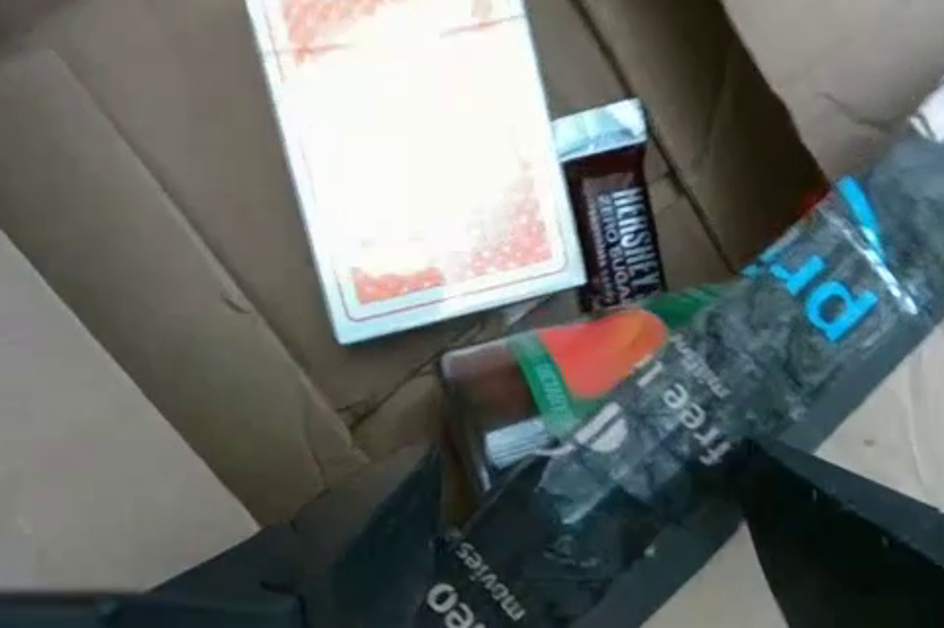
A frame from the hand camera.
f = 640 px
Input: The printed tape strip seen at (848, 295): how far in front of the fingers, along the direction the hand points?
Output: 8 mm
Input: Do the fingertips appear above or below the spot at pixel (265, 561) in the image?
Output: above
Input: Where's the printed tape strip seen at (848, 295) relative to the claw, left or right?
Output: right
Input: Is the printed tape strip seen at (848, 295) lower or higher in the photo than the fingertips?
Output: higher
